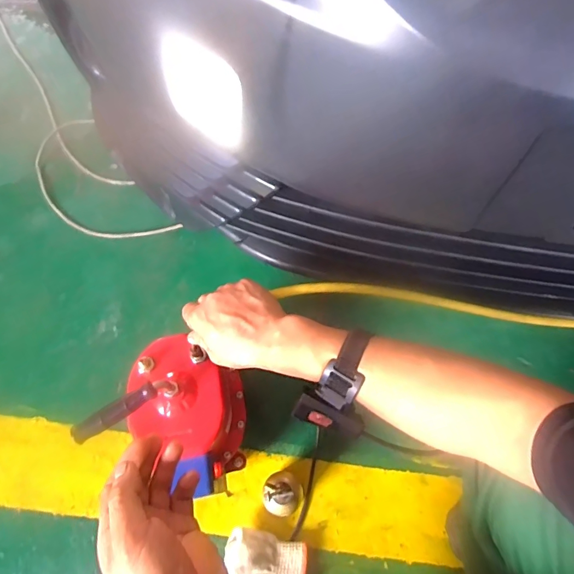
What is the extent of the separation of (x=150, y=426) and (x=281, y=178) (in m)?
0.347

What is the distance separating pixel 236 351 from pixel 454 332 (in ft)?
1.691

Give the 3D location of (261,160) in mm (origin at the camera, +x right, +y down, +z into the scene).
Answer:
(-27, -133, 445)

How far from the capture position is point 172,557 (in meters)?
0.278

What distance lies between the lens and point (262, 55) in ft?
1.154

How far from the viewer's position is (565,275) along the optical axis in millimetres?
506

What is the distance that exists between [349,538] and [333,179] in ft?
1.820

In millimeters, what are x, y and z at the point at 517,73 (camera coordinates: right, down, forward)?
(156, -144, 283)

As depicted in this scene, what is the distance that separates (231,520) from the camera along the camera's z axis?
666 millimetres

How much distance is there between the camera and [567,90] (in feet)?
0.923

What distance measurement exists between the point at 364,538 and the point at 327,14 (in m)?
0.693

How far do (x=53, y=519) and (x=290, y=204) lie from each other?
622 millimetres

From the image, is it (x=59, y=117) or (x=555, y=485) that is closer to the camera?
(x=555, y=485)

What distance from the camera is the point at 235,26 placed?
1.139 ft

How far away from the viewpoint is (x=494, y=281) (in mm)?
547

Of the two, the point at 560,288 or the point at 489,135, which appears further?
the point at 560,288

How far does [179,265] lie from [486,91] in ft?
2.118

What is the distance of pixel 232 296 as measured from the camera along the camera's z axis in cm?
43.6

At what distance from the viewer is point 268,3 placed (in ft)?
1.044

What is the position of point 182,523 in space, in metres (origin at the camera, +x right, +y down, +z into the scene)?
(-0.086, 0.194, 0.344)

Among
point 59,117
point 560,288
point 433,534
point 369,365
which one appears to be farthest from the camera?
point 59,117

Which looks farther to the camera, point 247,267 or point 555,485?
point 247,267

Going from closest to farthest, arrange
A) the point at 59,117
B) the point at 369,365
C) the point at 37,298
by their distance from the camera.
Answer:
1. the point at 369,365
2. the point at 37,298
3. the point at 59,117
